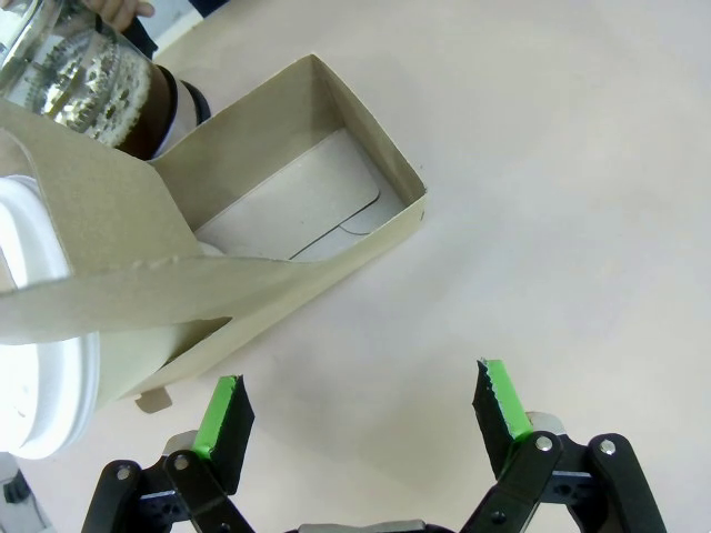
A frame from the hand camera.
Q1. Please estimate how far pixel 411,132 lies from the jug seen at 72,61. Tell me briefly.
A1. approx 209 mm

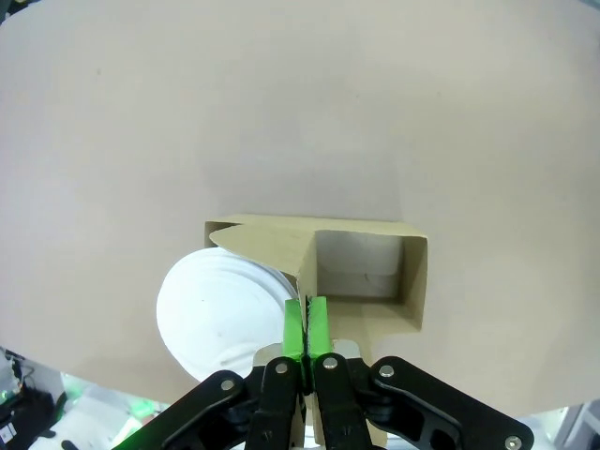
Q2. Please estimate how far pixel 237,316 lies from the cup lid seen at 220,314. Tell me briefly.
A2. approx 12 mm

